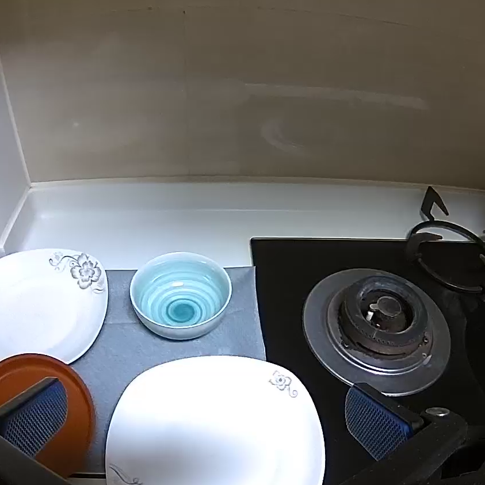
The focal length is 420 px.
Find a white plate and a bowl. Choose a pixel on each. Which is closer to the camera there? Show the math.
White plate: pixel (215, 428), depth ≈ 40.2 cm
Bowl: pixel (180, 293), depth ≈ 53.0 cm
Depths: 40.2 < 53.0
Closer: white plate
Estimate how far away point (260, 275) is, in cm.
56.5
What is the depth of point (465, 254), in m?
0.565
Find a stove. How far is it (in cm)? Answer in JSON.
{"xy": [349, 311], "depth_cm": 47.7}
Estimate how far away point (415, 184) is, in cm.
63.8
